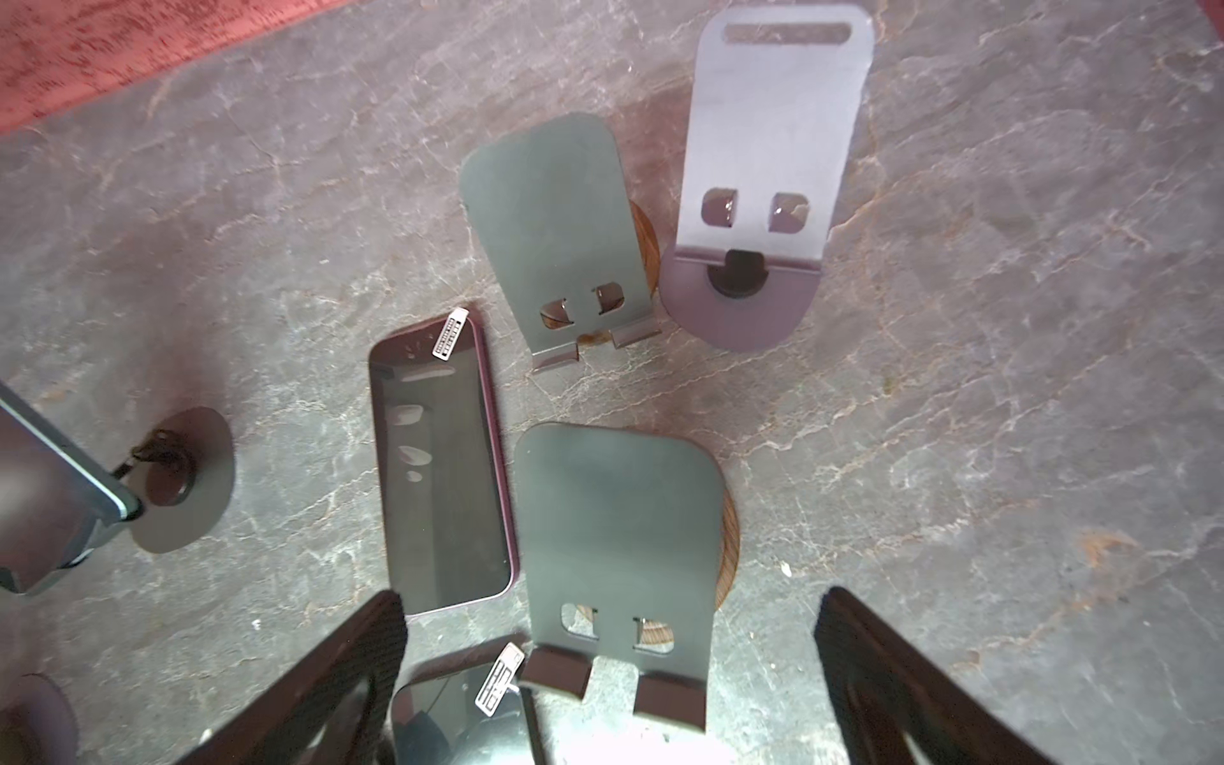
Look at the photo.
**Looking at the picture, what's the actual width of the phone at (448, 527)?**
About 7.3 cm.

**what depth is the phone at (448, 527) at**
About 23.0 cm.

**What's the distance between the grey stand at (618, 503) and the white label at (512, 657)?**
About 12.5 cm.

